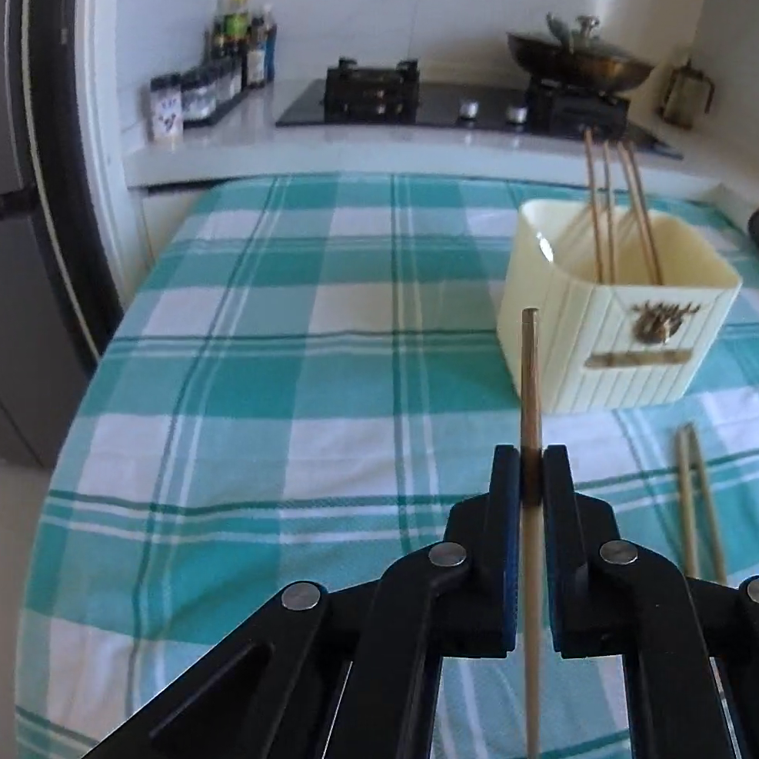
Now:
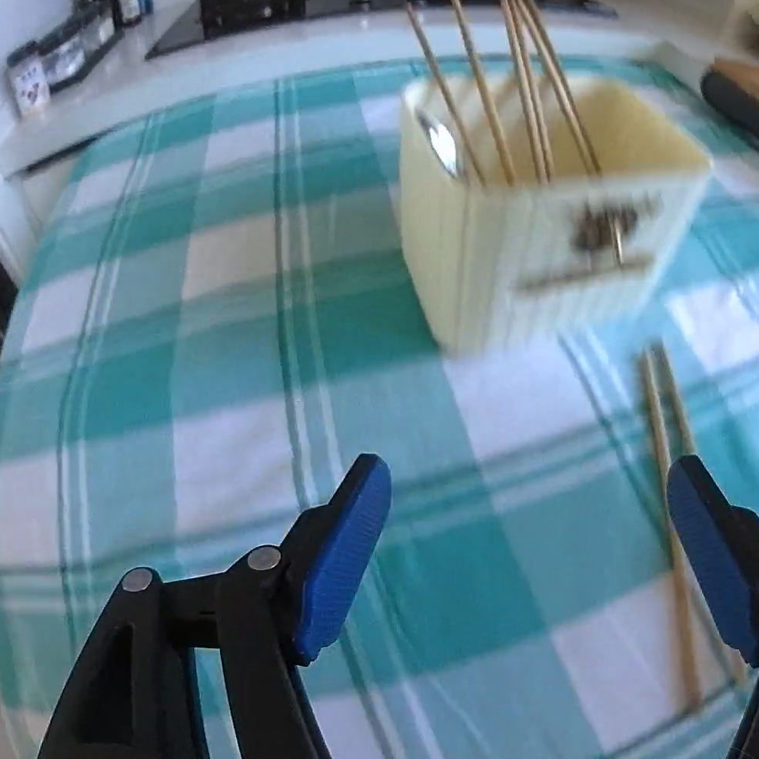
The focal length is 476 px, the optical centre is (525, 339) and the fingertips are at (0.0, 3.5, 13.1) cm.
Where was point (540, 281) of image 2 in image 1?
[607, 357]
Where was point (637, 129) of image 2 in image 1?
[690, 256]
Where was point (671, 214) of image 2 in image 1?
[708, 321]
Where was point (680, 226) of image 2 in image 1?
[714, 333]
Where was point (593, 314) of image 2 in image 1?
[642, 393]
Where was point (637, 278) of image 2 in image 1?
[679, 370]
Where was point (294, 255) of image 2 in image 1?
[408, 316]
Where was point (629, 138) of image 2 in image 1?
[683, 261]
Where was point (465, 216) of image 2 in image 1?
[564, 292]
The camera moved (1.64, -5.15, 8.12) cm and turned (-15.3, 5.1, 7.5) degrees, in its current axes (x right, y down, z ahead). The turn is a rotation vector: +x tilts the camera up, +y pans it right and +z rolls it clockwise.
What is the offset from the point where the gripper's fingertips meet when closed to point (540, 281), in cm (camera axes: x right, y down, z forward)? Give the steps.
Same point in image 1: (607, 357)
Lens distortion: small
Without the rotation = (607, 357) rotated by (15.3, -5.1, -7.5) degrees = (559, 220)
Shift in y = 220 - 281 = -61 px
Pixels from centre = 220 - 339 = -119 px
Depth = (focal length × move down - pixels from centre × move ahead) / shift = (476 × (-5.15) - (-119) × 8.12) / (-61) = (-2451.4 - (-966.28)) / (-61) = -1485.12 / (-61) = 24.3 cm
Right of the camera = (x - centre x) × depth / focal length = (540 - 525) × 24.3 / 476 = 0.8 cm
Down from the camera = (y - centre y) × depth / focal length = (281 - 339) × 24.3 / 476 = -3.0 cm
Offset = (right, down, depth) - fingertips = (0.8, -3.0, 24.3) - (0.0, 3.5, 13.1) = (0.8, -6.5, 11.2) cm
Between the fingers? no
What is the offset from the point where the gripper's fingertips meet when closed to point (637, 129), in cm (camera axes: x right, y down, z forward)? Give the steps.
Same point in image 1: (690, 256)
Lens distortion: too large to triangulate
Estimated depth ≈ 28.8 cm
Right of the camera ≈ 7.4 cm
Down from the camera ≈ -13.9 cm
Offset = (right, down, depth) - fingertips = (7.4, -13.9, 28.8) - (0.0, 3.5, 13.1) = (7.4, -17.4, 15.7) cm
Between the fingers? no
